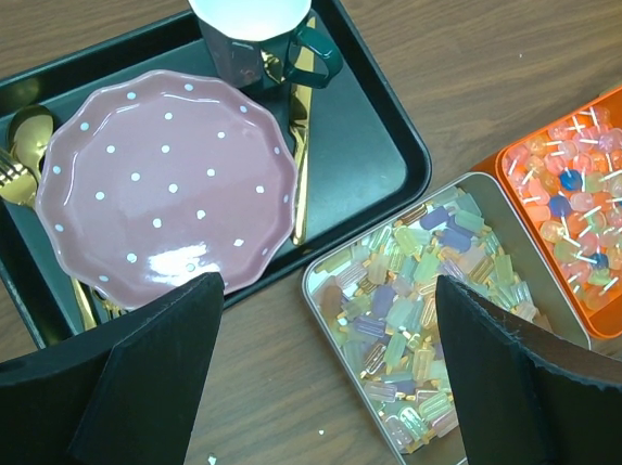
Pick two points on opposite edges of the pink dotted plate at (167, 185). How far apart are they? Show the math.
Actual size ≈ 19.1 cm
Edges: (47, 231), (285, 148)
Apparent size = √((285 - 47)² + (231 - 148)²) = 252 px
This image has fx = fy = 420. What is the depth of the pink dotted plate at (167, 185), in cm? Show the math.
Distance = focal length × actual size / apparent size = 420 × 19.1 / 252 = 31.8 cm
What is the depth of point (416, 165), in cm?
39.1
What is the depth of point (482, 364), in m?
0.10
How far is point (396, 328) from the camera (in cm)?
36.6
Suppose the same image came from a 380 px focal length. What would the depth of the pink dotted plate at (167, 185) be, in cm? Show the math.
Distance = focal length × actual size / apparent size = 380 × 19.1 / 252 = 28.8 cm
